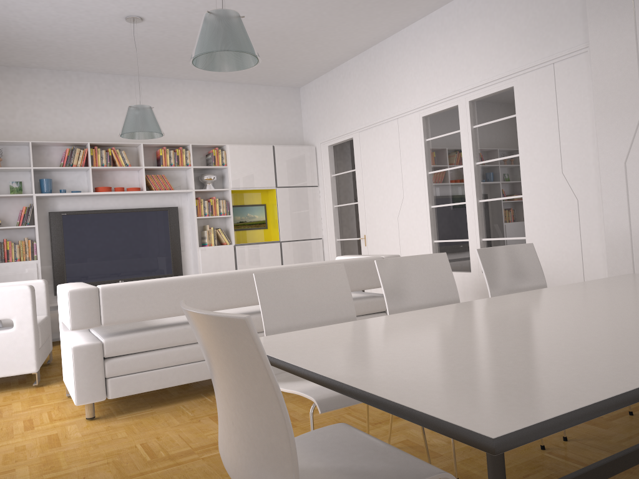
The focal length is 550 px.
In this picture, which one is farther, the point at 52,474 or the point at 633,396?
the point at 52,474

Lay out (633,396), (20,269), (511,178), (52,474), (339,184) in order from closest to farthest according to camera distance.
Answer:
(633,396), (52,474), (511,178), (20,269), (339,184)

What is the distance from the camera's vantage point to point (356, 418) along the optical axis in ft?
10.5

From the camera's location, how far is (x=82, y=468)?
9.05 feet

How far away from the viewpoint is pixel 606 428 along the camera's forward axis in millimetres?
2772

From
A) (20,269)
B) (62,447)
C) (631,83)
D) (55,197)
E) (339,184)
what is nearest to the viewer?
(62,447)

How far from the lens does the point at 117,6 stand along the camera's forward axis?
18.2 feet

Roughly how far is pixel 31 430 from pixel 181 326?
1081mm

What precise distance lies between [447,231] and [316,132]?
3210 millimetres

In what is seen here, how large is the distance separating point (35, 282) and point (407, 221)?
420 centimetres

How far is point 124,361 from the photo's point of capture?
3590mm

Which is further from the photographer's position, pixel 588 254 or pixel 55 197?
pixel 55 197

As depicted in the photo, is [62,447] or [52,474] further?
[62,447]

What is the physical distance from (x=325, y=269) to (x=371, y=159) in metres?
5.03

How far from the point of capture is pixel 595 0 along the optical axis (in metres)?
4.44

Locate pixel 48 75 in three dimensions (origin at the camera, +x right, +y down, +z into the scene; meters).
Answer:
(-3.56, -2.00, 7.27)

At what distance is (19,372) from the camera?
445 centimetres

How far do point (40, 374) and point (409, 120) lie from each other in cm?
482

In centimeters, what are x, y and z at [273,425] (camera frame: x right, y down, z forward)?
(-10, 42, 118)

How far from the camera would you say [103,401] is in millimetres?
3942

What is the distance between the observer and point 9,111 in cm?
702

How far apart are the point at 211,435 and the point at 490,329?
6.26 feet

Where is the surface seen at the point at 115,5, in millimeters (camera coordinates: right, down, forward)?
(-2038, -2215, 5517)
